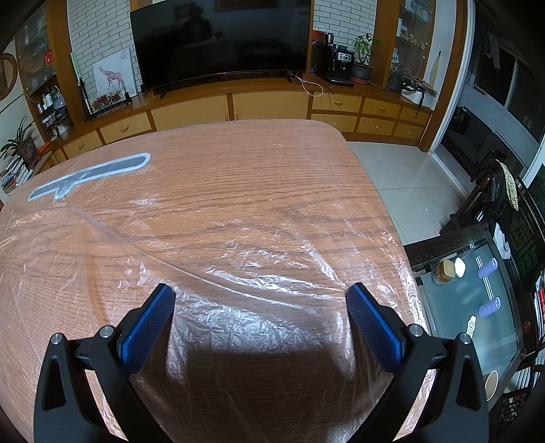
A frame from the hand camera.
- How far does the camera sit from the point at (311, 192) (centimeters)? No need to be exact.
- Looks like 16 cm.
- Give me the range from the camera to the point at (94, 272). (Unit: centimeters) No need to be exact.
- Maybe 11 cm.
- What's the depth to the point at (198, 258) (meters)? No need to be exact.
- 0.12 m or so.
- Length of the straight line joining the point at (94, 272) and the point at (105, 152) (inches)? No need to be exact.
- About 7 in.
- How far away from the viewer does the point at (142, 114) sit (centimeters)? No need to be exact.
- 110 cm from the camera.
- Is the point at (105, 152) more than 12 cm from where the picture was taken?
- yes
